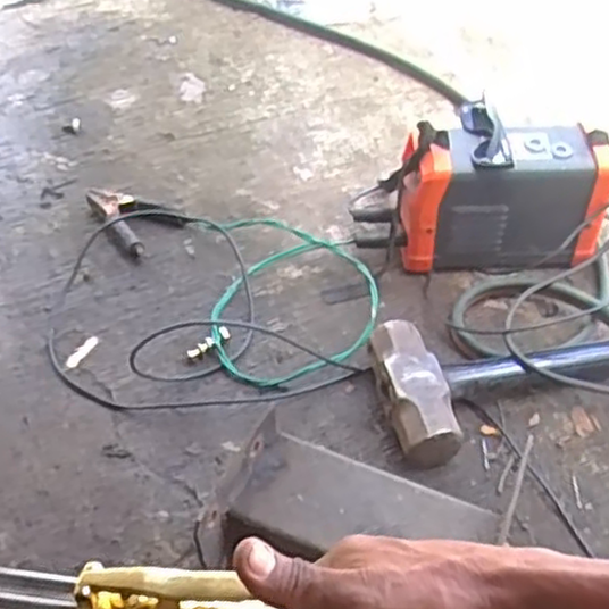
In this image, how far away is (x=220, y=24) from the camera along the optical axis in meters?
1.400

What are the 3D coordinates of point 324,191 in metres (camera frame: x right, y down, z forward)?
(0.029, -0.153, 1.127)

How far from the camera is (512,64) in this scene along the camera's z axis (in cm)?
131.0

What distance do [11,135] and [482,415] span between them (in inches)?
31.16

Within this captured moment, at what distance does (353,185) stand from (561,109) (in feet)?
1.202

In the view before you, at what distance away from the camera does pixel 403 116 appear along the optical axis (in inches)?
48.65

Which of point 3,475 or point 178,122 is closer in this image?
point 3,475

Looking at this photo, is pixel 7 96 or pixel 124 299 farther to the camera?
pixel 7 96

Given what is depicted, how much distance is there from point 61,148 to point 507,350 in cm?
69.9

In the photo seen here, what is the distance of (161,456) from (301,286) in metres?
0.275

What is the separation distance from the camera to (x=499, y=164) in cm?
90.1

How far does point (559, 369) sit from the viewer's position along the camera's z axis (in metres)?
0.857

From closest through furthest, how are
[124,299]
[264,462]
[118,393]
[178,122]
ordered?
[264,462]
[118,393]
[124,299]
[178,122]

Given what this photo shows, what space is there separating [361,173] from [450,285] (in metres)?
0.240

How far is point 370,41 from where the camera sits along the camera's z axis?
4.500 feet

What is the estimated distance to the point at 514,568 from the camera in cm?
34.7

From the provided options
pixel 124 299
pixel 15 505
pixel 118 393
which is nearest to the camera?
pixel 15 505

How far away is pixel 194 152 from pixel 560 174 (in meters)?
0.530

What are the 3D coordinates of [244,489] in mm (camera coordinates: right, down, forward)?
(-51, 161, 714)

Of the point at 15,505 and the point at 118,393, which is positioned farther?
the point at 118,393

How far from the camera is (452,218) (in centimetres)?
95.5

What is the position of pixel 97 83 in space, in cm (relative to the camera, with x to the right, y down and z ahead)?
(-31.3, -33.6, 131.3)

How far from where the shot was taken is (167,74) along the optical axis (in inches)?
51.89
